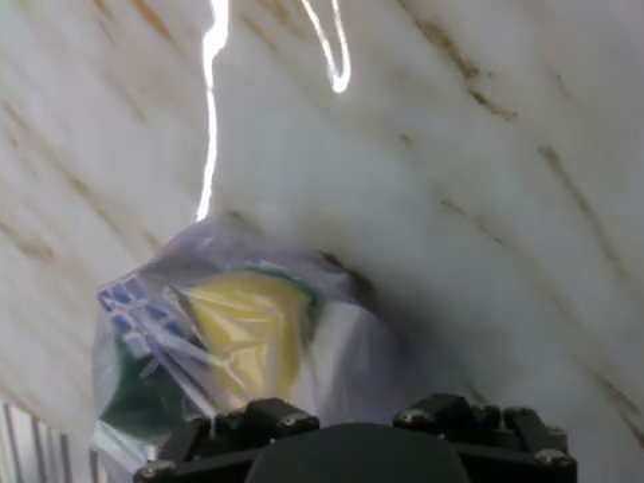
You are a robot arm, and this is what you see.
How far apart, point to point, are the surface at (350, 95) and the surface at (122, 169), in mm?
About 195 mm apart.
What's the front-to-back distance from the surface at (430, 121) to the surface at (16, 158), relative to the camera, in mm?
About 174 mm further away.
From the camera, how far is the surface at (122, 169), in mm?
Its depth is about 449 mm.
